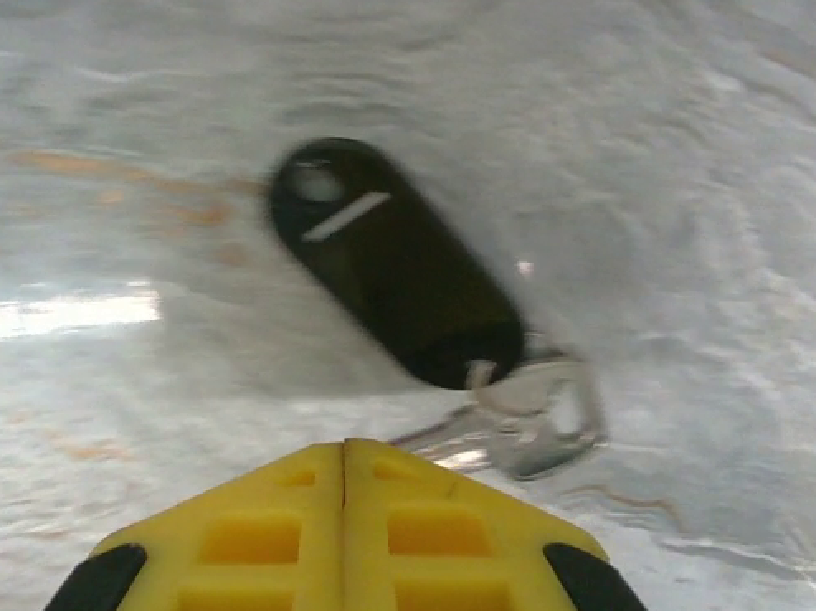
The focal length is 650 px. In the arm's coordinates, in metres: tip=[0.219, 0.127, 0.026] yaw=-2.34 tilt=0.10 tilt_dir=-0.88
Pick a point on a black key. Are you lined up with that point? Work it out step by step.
Black key: pixel (393, 263)
Going straight down, the gripper lands at: (342, 408)
Error right in the picture ≈ 0.008 m
Error up in the picture ≈ 0.027 m
Picture right, in the arm's axes = (cos(yaw), sin(yaw)) = (cos(-2.34), sin(-2.34)) = (-0.696, -0.718)
Picture up, in the arm's axes = (-sin(yaw), cos(yaw)) = (0.718, -0.696)
Move = error right × picture right + error up × picture up = 0.008 × (-0.696, -0.718) + 0.027 × (0.718, -0.696) = (0.014, -0.025) m
Goal = tip + move = (0.219, 0.127) + (0.014, -0.025) = (0.233, 0.102) m
Distance to move = √(0.014² + (-0.025)²) = 0.029 m
Lined up (within 0.02 m)? 0.029 ≥ 0.02, so no
